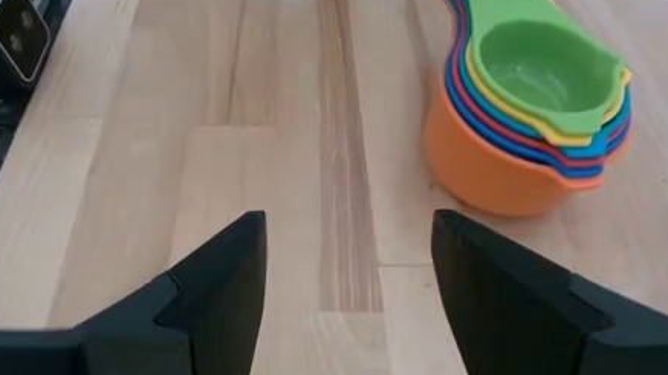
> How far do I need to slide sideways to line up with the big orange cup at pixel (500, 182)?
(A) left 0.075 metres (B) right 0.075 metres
B
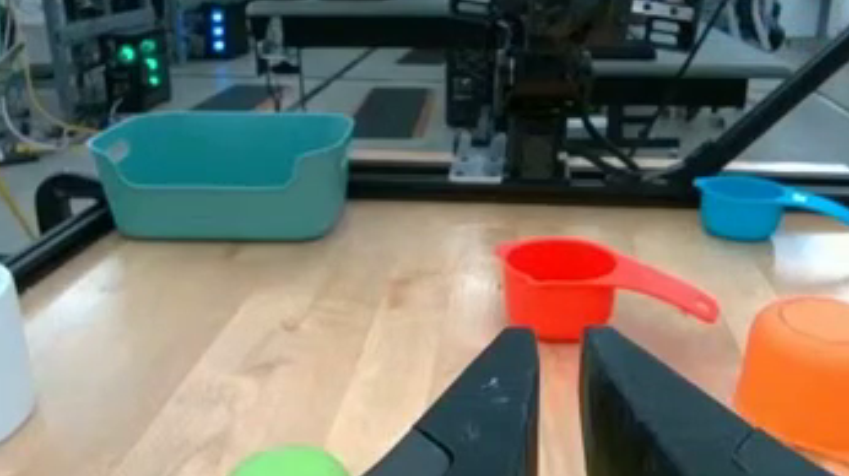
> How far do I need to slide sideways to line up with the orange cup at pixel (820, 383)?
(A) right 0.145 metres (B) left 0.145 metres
A
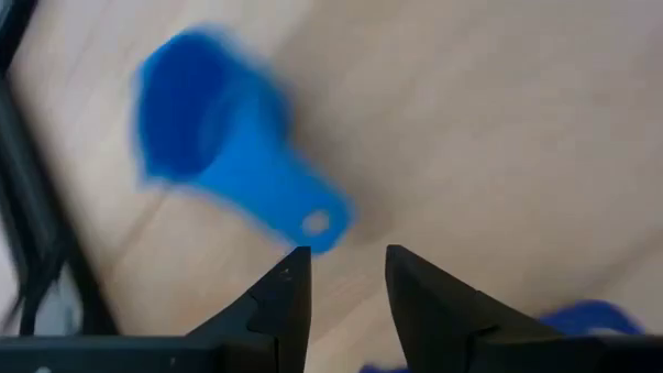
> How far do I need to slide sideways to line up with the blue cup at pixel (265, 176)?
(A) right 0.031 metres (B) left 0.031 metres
B
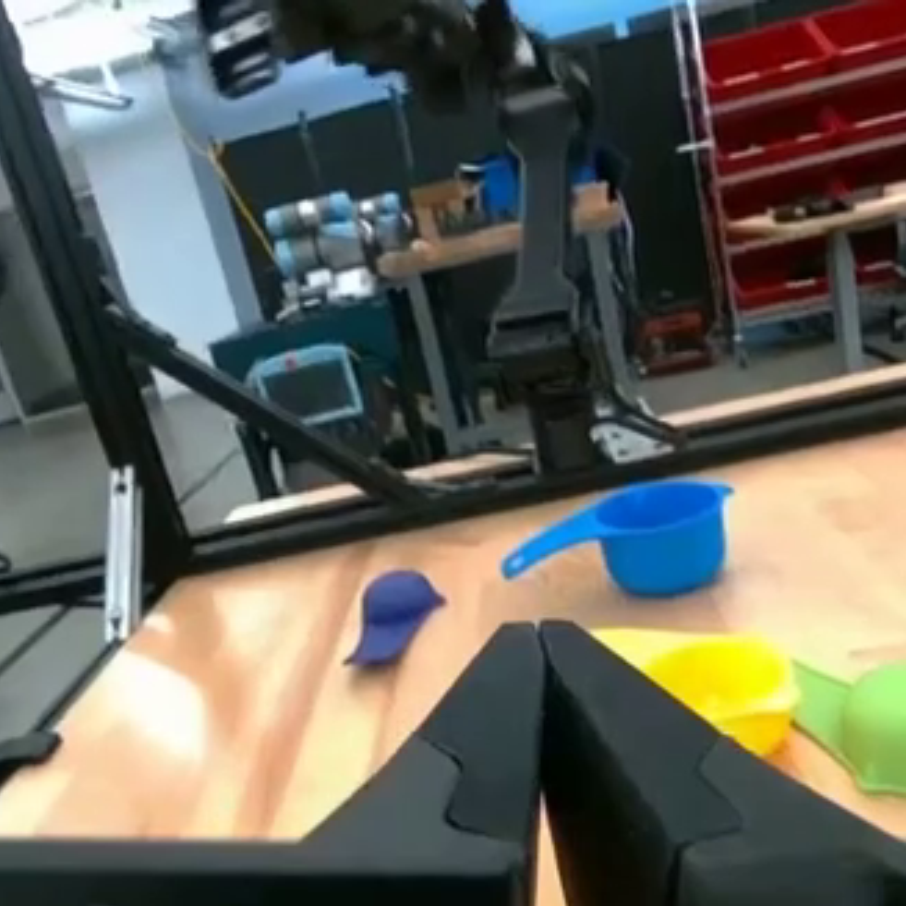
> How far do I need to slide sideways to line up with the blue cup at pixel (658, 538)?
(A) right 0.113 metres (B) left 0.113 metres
A
